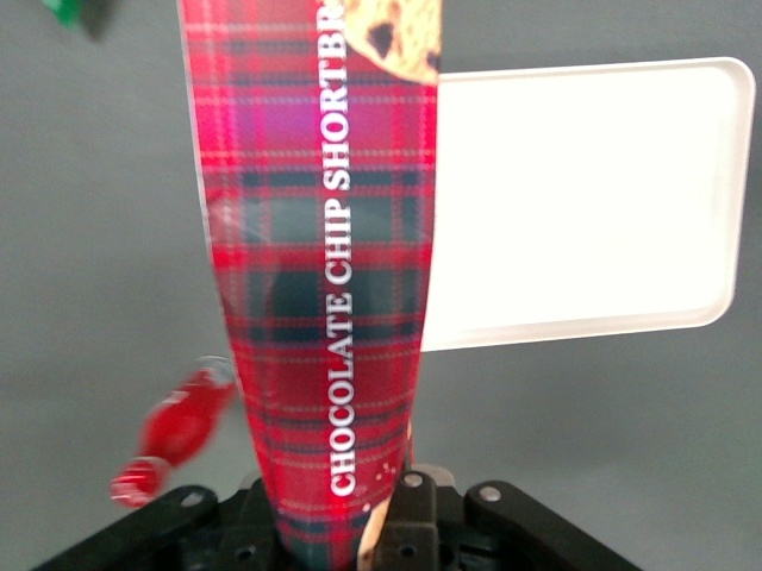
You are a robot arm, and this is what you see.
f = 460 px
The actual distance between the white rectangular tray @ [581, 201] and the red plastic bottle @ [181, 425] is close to 16.5 inches.
